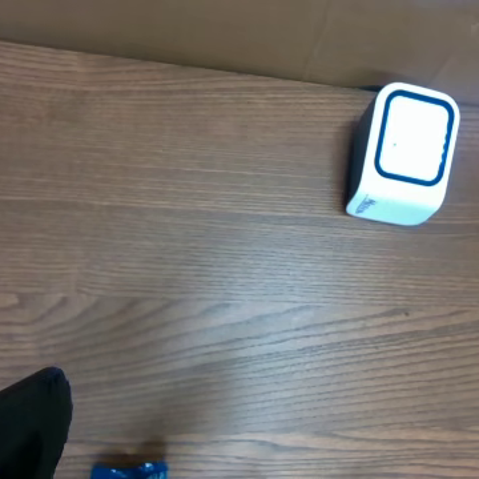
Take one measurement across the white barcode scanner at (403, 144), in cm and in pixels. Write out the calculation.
True size ≈ 13.8 cm
Edge pixels: (389, 223), (414, 87)
Apparent size = sqrt((414 - 389)^2 + (223 - 87)^2) = 138 px
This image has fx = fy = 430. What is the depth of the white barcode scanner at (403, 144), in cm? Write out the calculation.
Depth = focal length * true size / apparent size = 430 * 13.8 / 138 = 43.0 cm
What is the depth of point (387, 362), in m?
0.438
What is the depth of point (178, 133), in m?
0.451
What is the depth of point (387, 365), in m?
0.438
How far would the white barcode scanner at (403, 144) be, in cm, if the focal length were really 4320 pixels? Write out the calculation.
Depth = focal length * true size / apparent size = 4320 * 13.8 / 138 = 432.0 cm
